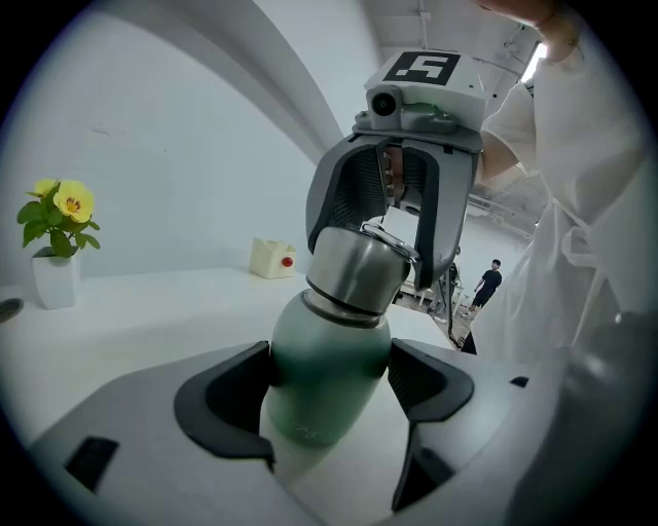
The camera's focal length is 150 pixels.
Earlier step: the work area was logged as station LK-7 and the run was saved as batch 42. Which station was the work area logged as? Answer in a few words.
Station LK-7
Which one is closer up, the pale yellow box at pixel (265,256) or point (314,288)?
Point (314,288)
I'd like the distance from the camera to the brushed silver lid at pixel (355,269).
79mm
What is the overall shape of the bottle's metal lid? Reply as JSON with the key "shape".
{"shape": "cylindrical"}
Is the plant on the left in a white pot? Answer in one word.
Yes
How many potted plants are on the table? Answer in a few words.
One potted plant
